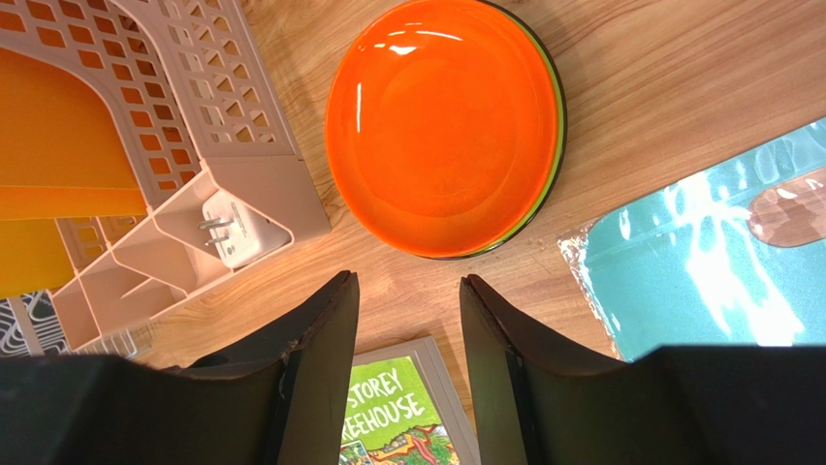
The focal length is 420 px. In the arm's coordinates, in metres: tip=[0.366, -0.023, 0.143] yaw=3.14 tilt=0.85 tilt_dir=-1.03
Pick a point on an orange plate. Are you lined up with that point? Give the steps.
Orange plate: at (443, 121)
Going straight down, the gripper lands at: (499, 232)
Gap right in the image ≈ -0.042 m
Gap up in the image ≈ 0.064 m
Image right, in the arm's axes = (cos(yaw), sin(yaw)) = (cos(3.14), sin(3.14)) = (-1.000, 0.002)
Image up, in the arm's axes = (-sin(yaw), cos(yaw)) = (-0.002, -1.000)
Move = gap right · image right + gap up · image up = -0.042 · (-1.000, 0.002) + 0.064 · (-0.002, -1.000) = (0.042, -0.064) m
Target = tip + move = (0.366, -0.023) + (0.042, -0.064) = (0.408, -0.087) m
Length of the move = √(0.042² + (-0.064)²) = 0.077 m
Lined up (within 0.02 m)? 0.077 ≥ 0.02, so no
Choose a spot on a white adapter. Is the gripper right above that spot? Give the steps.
White adapter: at (247, 236)
Going straight down, the gripper lands at: (499, 232)
Gap right in the image ≈ -0.176 m
Gap up in the image ≈ -0.013 m
Image right, in the arm's axes = (cos(yaw), sin(yaw)) = (cos(3.14), sin(3.14)) = (-1.000, 0.002)
Image up, in the arm's axes = (-sin(yaw), cos(yaw)) = (-0.002, -1.000)
Move = gap right · image right + gap up · image up = -0.176 · (-1.000, 0.002) + (-0.013) · (-0.002, -1.000) = (0.176, 0.013) m
Target = tip + move = (0.366, -0.023) + (0.176, 0.013) = (0.542, -0.010) m
Length of the move = √(0.176² + 0.013²) = 0.176 m
Lined up (within 0.02 m)? 0.176 ≥ 0.02, so no
